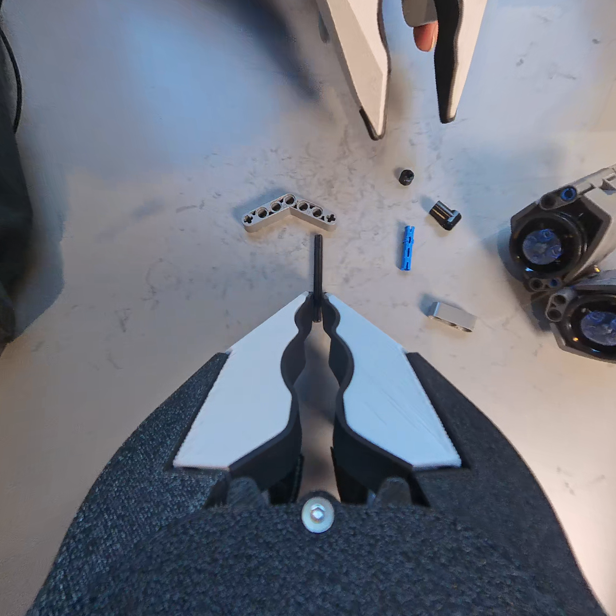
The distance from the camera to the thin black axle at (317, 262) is 16 cm.
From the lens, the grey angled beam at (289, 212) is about 16 cm away.
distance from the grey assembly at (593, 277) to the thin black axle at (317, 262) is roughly 13 cm
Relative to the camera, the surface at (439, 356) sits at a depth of 15 cm.
